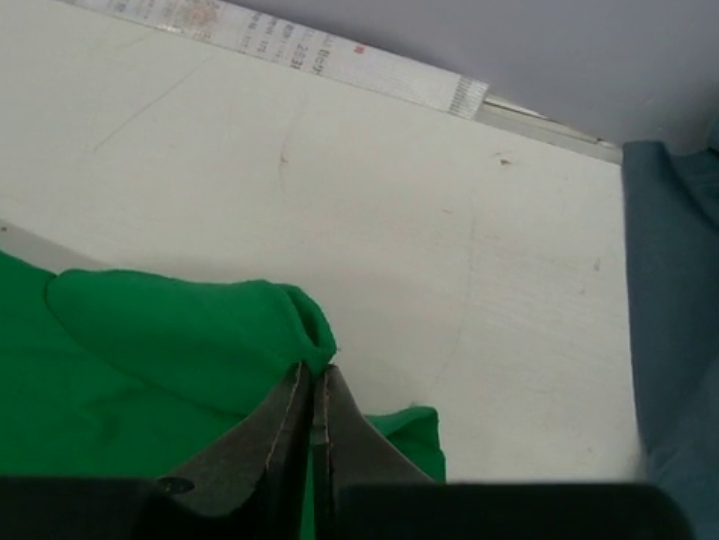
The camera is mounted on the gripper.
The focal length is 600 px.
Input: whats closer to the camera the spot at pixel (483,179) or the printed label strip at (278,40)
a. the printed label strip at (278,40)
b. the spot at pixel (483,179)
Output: b
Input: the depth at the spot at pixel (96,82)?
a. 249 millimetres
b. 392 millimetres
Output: b
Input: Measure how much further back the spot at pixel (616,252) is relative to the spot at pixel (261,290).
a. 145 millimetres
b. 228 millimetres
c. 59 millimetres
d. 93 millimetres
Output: a
